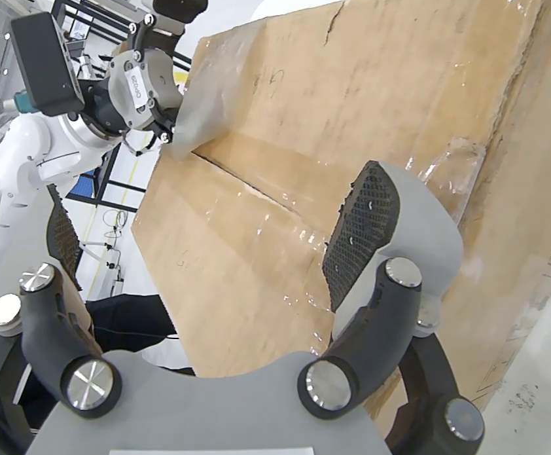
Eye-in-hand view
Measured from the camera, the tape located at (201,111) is 25 cm away.
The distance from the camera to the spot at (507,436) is 22 cm.
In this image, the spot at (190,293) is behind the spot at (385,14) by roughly 8 cm.
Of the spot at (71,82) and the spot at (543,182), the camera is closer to the spot at (543,182).
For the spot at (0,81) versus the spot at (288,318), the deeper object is the spot at (0,81).
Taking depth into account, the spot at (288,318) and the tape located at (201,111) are 18 cm apart.
